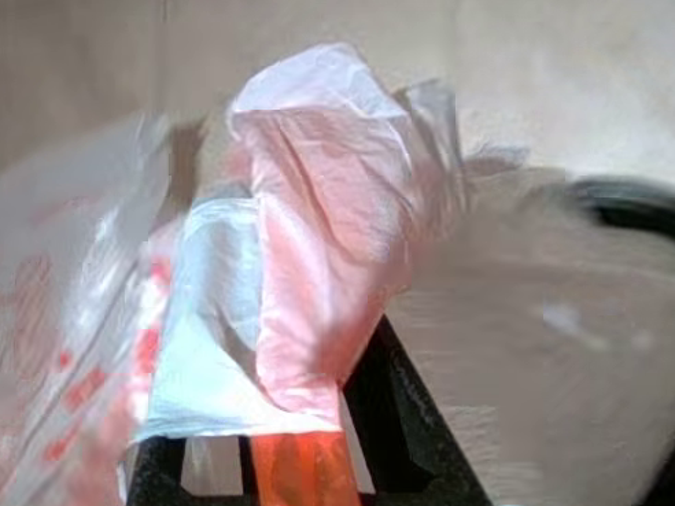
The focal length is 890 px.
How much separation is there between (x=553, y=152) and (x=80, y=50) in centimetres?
50.0

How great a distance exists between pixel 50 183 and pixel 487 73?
0.45m

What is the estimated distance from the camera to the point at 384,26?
83.2 cm

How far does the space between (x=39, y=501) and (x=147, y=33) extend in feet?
1.62

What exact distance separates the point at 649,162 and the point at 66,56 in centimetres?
59.0

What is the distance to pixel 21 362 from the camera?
0.88m

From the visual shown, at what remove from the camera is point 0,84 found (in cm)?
97.2

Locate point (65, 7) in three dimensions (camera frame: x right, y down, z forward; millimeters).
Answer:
(-301, -271, 940)

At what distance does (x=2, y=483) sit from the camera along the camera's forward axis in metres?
0.84

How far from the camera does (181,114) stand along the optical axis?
0.88 m

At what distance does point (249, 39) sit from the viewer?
87.2 centimetres

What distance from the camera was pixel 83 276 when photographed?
84.7cm

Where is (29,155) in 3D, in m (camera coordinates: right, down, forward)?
(-0.339, -0.107, 0.932)

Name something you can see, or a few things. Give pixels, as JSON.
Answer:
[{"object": "bag", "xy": [336, 155]}]

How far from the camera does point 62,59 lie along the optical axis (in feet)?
3.09
